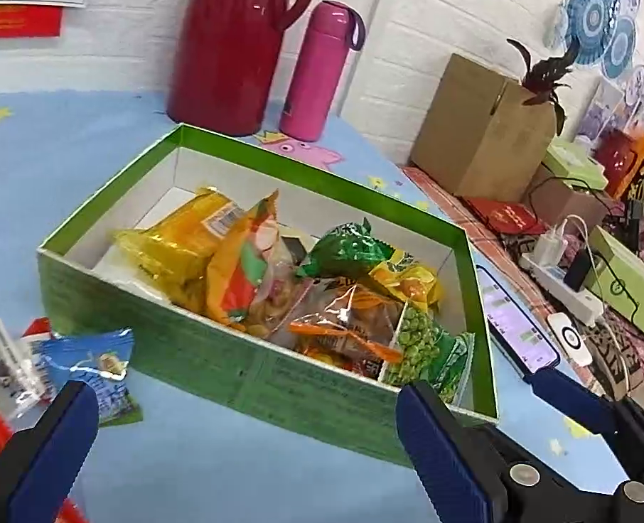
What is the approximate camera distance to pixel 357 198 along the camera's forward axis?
389mm

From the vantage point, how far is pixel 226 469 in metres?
0.222

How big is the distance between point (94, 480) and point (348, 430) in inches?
5.77

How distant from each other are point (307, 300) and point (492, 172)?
691 millimetres

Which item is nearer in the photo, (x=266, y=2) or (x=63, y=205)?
(x=63, y=205)

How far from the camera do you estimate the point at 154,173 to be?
0.345m

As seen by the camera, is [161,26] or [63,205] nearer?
[63,205]

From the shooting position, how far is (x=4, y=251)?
27.3 centimetres

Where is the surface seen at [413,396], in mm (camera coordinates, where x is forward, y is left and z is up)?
(107, -24, -34)

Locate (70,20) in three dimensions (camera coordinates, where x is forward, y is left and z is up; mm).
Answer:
(449, 321, 329)

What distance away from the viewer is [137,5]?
0.485m

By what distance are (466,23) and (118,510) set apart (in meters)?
0.913

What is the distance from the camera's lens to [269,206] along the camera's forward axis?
0.771 feet

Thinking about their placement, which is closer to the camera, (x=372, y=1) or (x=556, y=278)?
(x=372, y=1)

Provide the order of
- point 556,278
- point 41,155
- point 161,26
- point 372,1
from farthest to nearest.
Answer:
1. point 556,278
2. point 372,1
3. point 161,26
4. point 41,155

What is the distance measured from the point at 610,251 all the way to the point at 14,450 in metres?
0.913

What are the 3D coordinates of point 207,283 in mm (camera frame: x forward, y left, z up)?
(227, 61, -12)

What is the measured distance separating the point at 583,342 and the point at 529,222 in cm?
35.3

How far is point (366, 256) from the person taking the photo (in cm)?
28.0

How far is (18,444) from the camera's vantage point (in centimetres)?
6.9

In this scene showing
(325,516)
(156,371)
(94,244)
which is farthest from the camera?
(94,244)

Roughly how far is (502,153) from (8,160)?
822 millimetres

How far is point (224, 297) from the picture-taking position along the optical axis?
224mm
